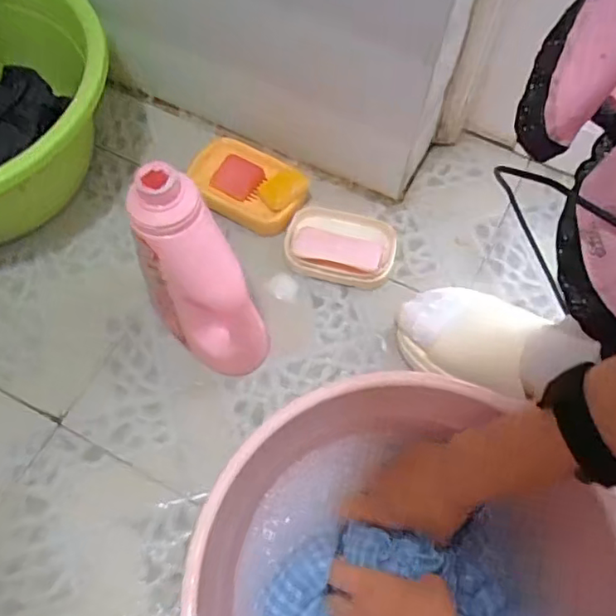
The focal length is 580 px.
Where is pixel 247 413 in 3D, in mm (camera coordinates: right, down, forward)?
(-59, 103, 566)

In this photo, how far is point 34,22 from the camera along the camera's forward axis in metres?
0.68

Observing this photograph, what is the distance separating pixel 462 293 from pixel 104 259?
15.42 inches

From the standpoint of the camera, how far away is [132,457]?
0.55 metres

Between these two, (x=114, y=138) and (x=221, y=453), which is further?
(x=114, y=138)

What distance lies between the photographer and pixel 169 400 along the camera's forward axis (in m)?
0.57

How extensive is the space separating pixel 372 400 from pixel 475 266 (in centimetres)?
23.5

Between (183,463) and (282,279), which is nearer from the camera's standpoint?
(183,463)

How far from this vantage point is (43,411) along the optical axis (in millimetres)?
570

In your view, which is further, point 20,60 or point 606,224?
point 20,60

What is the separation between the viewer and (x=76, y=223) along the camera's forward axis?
0.67 metres

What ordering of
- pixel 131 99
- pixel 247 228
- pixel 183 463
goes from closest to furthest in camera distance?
pixel 183 463 → pixel 247 228 → pixel 131 99

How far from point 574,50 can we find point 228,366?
1.285 ft

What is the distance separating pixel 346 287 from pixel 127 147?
0.35 m

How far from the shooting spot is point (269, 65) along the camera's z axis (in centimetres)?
61.9

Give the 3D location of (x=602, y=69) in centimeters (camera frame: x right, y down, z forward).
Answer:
(16.2, -13.1, 31.9)

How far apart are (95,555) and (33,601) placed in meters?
0.06

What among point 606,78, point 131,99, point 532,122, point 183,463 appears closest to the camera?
point 606,78

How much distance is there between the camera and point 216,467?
550 mm

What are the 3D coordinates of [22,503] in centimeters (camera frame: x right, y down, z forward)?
(-25.9, 17.8, 52.9)

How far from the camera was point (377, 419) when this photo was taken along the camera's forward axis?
0.50 m

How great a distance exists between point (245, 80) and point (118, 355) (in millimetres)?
332

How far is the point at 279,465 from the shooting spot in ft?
1.64
